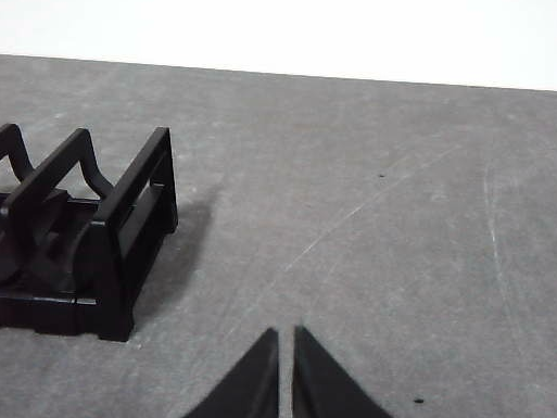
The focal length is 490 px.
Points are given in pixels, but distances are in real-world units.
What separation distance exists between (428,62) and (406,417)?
0.550 metres

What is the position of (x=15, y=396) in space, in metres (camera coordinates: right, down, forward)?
(-0.129, 0.092, 0.239)

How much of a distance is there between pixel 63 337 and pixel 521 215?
1.154ft

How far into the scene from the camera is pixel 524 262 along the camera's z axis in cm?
34.9

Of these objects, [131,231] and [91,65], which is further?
[91,65]

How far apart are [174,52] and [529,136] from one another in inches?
18.59

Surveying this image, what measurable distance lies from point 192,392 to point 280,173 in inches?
9.64

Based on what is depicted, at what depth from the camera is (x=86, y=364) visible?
10.17 inches

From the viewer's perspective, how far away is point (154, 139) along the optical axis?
318 mm

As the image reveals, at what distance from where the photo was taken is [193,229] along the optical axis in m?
0.368

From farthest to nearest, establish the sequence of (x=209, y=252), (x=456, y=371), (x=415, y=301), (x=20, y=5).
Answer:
1. (x=20, y=5)
2. (x=209, y=252)
3. (x=415, y=301)
4. (x=456, y=371)

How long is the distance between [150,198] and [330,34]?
445 mm

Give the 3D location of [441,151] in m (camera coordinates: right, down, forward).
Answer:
(0.168, -0.059, 0.505)

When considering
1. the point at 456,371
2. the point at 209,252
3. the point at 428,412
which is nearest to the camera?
the point at 428,412

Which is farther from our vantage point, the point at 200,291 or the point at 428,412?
the point at 200,291

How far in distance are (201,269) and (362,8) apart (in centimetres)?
46.8

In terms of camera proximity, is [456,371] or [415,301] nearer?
[456,371]

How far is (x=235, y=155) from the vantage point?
0.475m

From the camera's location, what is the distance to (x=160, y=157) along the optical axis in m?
0.319

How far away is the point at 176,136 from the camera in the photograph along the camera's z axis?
1.670 feet

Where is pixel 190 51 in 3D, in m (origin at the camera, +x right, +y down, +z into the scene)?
(-0.123, -0.220, 0.697)

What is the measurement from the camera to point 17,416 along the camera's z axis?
23.0 cm

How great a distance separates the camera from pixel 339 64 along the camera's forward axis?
2.258 ft
